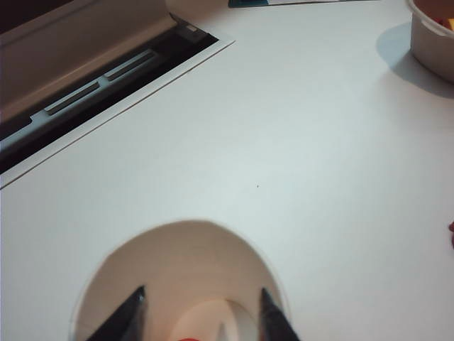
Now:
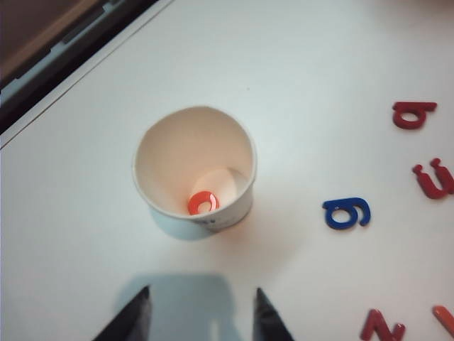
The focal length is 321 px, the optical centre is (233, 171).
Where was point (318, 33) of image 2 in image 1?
[344, 127]
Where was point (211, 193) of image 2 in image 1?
[200, 337]
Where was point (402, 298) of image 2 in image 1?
out of view
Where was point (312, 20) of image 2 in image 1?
[336, 113]
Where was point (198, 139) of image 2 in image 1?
[190, 263]
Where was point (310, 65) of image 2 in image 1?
[336, 163]
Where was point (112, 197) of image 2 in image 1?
[55, 327]
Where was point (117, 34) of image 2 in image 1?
[107, 109]
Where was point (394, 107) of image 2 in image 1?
[450, 227]
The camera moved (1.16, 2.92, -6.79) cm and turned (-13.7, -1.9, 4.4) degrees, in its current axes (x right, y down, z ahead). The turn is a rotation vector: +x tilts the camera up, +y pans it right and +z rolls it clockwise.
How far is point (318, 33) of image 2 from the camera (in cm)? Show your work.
In image 1: (344, 127)
Lens distortion: small
Without the rotation = (344, 127) rotated by (13.7, 1.9, -4.4) degrees = (357, 34)
Shift in x = 357 - 318 = 39 px
Pixels from centre = 357 - 233 = 124 px
Depth = (focal length * move right - pixels from centre * move ahead) / shift = (321 * 1.16 - 124 * (-6.79)) / 39 = (372.36 - (-841.96)) / 39 = 1214.32 / 39 = 31.1 cm
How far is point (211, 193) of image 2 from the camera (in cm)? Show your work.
In image 1: (200, 337)
Lens distortion: small
Without the rotation = (200, 337) rotated by (13.7, 1.9, -4.4) degrees = (222, 250)
Shift in y = 250 - 193 = 57 px
Pixels from centre = 250 - 171 = 79 px
Depth = (focal length * move down - pixels from centre * move ahead) / shift = (321 * 2.92 - 79 * (-6.79)) / 57 = (937.32 - (-536.41)) / 57 = 1473.73 / 57 = 25.9 cm
